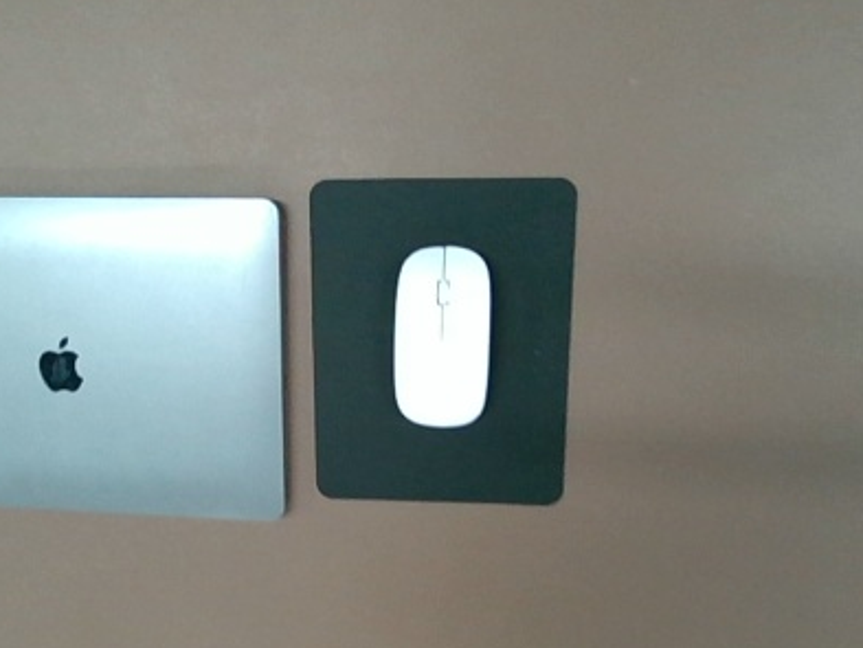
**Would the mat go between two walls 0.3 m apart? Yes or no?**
Yes.

